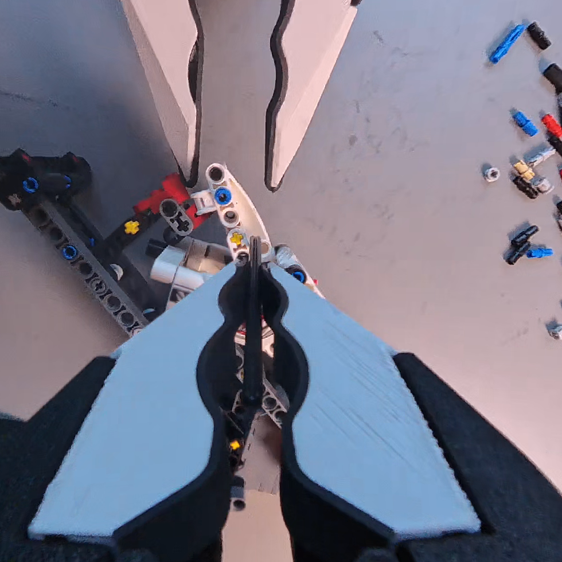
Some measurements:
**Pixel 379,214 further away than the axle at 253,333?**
Yes.

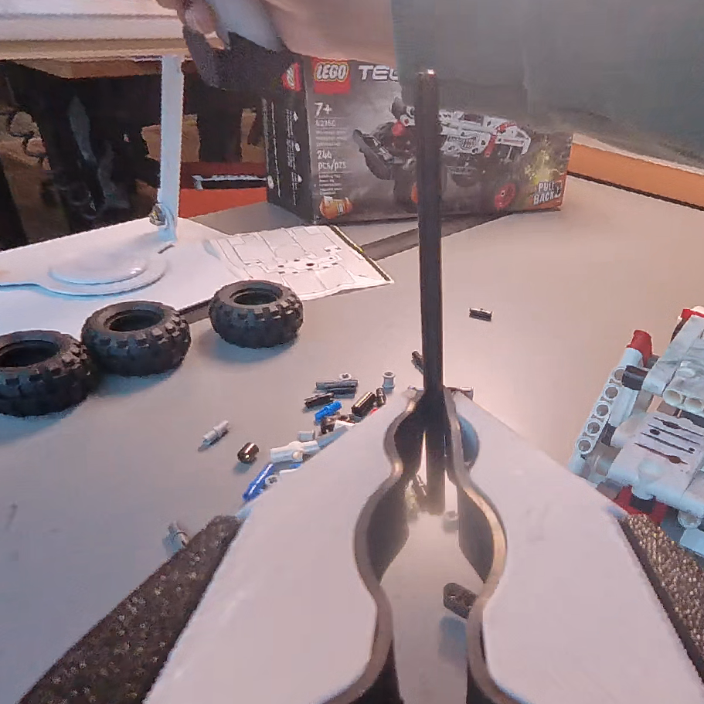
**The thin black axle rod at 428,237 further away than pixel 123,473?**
No.

